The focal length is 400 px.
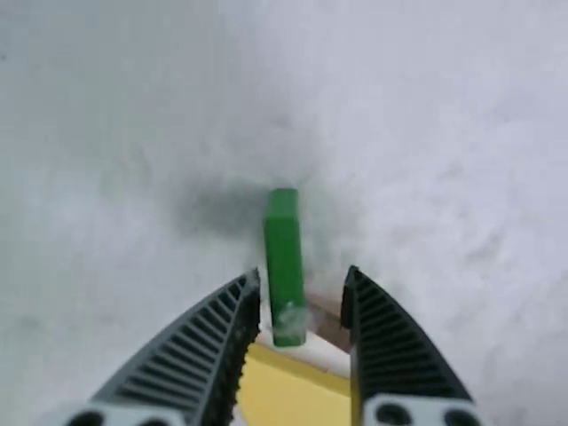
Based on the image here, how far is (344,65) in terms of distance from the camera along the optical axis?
0.375 ft

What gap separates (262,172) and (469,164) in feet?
0.211

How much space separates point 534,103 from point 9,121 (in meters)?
0.155

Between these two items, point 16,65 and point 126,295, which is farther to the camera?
point 126,295

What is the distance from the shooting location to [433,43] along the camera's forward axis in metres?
0.113

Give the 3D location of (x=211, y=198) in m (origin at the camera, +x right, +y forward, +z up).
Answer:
(-0.023, 0.126, 0.005)

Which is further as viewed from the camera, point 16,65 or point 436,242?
point 436,242

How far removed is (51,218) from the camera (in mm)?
127

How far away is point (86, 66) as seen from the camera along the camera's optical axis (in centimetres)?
11.2

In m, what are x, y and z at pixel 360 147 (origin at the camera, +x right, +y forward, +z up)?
(0.024, 0.122, 0.020)

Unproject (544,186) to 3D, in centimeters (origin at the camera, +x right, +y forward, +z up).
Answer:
(8.3, 12.9, 0.9)

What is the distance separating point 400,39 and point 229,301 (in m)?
0.087

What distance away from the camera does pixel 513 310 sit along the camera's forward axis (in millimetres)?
144

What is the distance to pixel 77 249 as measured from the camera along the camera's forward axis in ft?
0.429

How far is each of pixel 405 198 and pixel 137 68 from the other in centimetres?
8.9

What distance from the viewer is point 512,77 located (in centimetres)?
11.7

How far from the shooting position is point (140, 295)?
0.137m

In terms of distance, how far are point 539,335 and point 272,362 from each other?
0.099 metres

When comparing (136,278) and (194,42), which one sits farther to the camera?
(136,278)

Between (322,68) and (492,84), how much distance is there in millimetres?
50

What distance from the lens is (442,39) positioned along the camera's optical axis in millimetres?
113
